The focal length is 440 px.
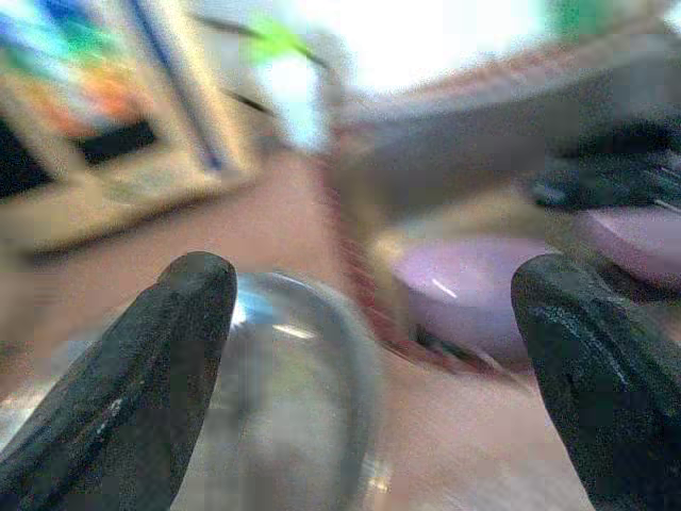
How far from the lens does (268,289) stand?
228mm

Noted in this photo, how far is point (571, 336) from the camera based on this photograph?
0.074 meters

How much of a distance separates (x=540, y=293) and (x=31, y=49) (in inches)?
13.30

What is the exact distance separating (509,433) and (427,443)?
0.032 meters

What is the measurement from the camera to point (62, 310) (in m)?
0.315

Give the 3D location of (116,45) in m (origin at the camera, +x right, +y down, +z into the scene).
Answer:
(-0.154, -0.141, 0.281)

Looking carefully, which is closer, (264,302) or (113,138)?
(264,302)

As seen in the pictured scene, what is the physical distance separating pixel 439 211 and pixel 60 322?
14.50 inches

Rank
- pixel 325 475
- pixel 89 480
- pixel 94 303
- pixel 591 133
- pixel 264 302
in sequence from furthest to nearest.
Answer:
1. pixel 591 133
2. pixel 94 303
3. pixel 264 302
4. pixel 325 475
5. pixel 89 480

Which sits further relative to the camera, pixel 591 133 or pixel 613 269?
pixel 591 133

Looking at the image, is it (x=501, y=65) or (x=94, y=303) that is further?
(x=501, y=65)

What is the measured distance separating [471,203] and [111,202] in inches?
14.11

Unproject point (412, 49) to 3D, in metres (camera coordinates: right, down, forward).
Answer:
(0.073, -0.231, 0.475)

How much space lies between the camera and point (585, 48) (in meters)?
0.459

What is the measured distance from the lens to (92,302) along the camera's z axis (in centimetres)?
31.2

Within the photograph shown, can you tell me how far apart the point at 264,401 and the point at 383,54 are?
40.5 cm

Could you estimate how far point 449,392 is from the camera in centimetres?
18.3

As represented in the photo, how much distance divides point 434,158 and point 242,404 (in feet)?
1.094

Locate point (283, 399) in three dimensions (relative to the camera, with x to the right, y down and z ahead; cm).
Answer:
(-3.0, 6.8, 20.3)

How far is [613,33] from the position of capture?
46.2 centimetres

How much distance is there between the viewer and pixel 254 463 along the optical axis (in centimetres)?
18.2

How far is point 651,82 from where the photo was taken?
0.443 meters

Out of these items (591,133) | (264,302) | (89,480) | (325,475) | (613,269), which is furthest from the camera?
(591,133)
